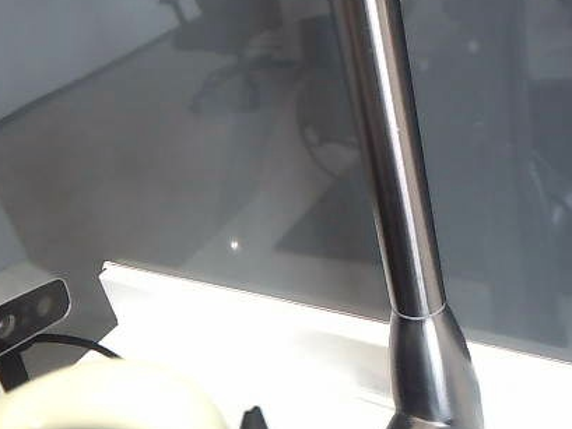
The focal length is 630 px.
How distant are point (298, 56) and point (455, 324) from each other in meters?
0.159

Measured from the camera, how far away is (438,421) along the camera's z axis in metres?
0.297

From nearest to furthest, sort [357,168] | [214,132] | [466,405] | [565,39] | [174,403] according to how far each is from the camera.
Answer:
[174,403] → [565,39] → [466,405] → [357,168] → [214,132]

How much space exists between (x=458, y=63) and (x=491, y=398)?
7.80 inches

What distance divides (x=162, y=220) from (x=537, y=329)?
0.268 metres

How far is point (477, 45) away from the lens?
0.284m

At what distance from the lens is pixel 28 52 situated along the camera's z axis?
0.459m

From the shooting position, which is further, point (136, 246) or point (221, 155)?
point (136, 246)

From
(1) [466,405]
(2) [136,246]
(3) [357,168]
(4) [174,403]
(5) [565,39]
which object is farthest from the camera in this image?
(2) [136,246]

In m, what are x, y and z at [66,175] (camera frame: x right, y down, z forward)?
(-0.178, -0.032, 0.514)

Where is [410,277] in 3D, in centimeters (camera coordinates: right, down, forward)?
(5.4, 2.7, 27.7)

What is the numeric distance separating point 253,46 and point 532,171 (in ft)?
0.526

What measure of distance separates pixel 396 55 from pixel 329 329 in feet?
0.775

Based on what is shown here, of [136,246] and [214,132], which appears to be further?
[136,246]

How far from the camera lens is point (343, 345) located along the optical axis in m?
0.423

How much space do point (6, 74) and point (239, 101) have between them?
221 millimetres

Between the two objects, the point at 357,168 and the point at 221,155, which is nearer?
the point at 357,168

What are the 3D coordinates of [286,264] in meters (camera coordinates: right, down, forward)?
(0.000, 0.034, 0.432)

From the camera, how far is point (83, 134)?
1.554 feet

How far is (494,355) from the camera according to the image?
1.217 ft

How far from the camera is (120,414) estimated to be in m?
0.078

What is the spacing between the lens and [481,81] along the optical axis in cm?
29.3

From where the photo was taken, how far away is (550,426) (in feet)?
1.185
